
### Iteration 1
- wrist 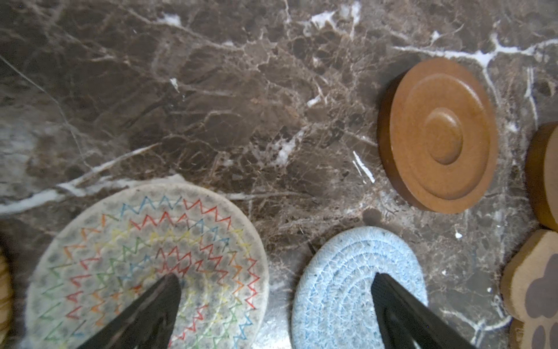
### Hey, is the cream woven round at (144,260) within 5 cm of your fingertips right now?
no


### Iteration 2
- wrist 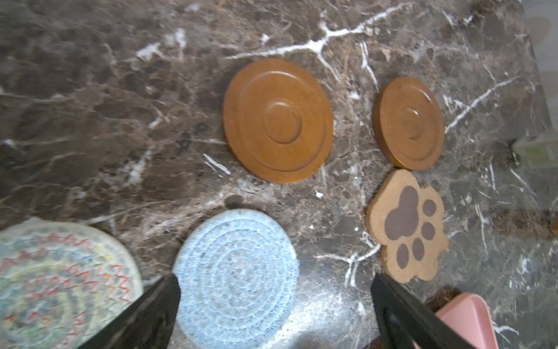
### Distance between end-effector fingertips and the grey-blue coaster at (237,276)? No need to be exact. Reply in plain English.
From the end effector fingertips to the grey-blue coaster at (237,276) it is 8 cm.


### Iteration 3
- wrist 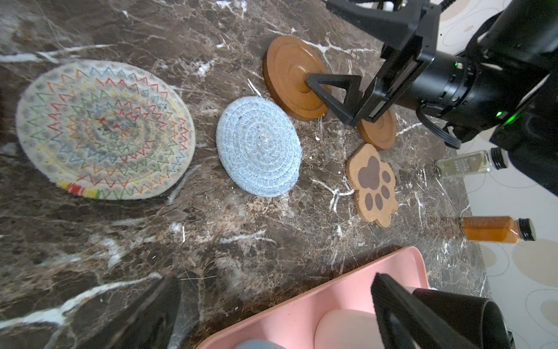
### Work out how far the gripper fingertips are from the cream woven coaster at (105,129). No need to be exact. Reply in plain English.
The separation between the fingertips and the cream woven coaster at (105,129) measures 16 cm.


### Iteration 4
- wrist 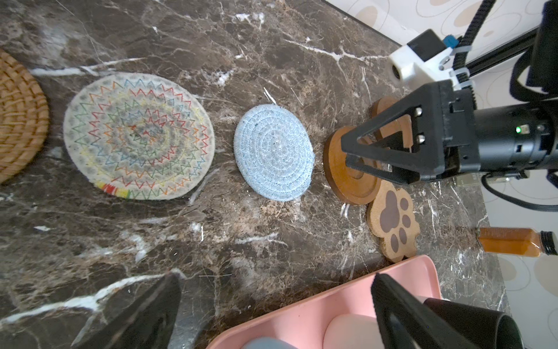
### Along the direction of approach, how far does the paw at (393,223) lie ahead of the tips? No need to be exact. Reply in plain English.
Along the tool axis, the paw at (393,223) sits beyond the tool tip by 18 cm.


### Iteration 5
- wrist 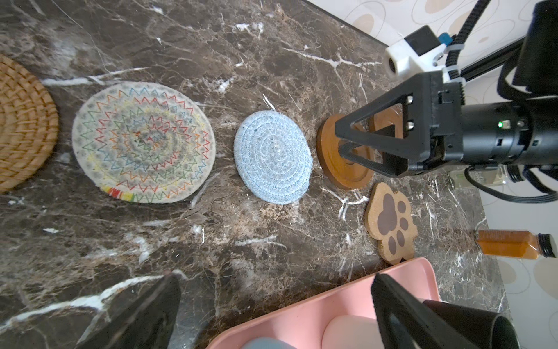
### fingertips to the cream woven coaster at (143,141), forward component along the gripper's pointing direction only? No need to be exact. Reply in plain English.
The cream woven coaster at (143,141) lies ahead of the gripper tips, along the gripper axis, by 10 cm.


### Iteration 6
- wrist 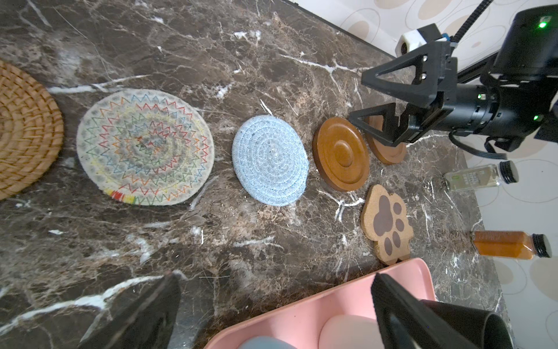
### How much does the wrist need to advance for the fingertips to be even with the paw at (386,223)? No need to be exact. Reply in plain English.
Ignoring sideways offset, the paw at (386,223) is ahead of the fingertips along the tool axis by 19 cm.

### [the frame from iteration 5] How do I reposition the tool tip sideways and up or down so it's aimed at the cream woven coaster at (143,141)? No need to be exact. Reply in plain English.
To line the gripper up with the cream woven coaster at (143,141), it should move 11 cm to the left and 4 cm up.

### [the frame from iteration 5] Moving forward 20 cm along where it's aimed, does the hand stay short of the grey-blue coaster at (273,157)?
no

